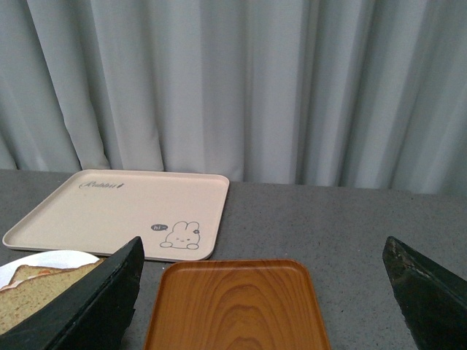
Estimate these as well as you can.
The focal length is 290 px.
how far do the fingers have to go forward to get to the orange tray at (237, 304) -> 187 mm
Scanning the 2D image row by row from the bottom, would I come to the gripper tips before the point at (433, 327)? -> no
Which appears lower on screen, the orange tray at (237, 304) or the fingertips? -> the orange tray at (237, 304)
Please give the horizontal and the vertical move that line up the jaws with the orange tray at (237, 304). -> 3 mm left, 287 mm down
